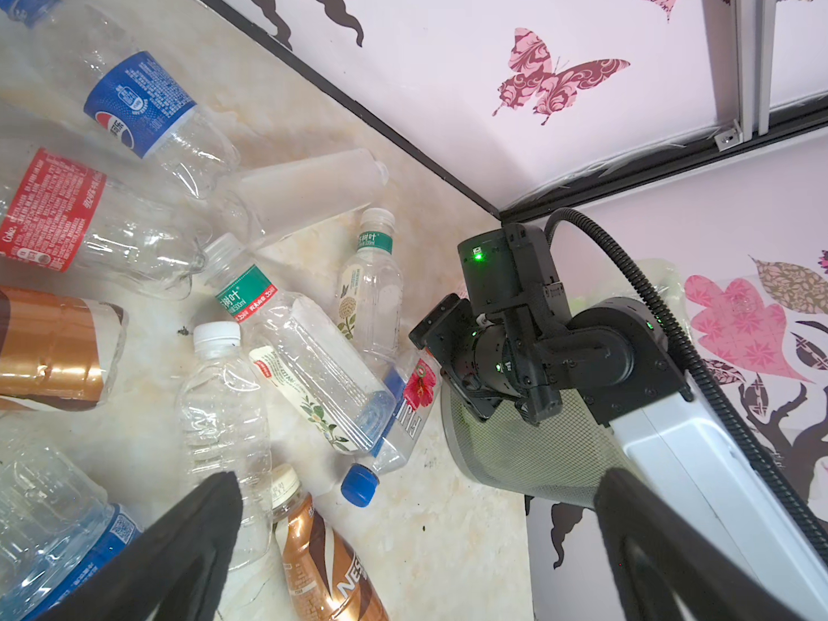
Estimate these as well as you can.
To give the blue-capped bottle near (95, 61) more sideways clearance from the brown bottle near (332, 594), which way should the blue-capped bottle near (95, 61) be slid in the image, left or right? left
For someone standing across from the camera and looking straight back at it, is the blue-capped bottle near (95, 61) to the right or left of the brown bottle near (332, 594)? right
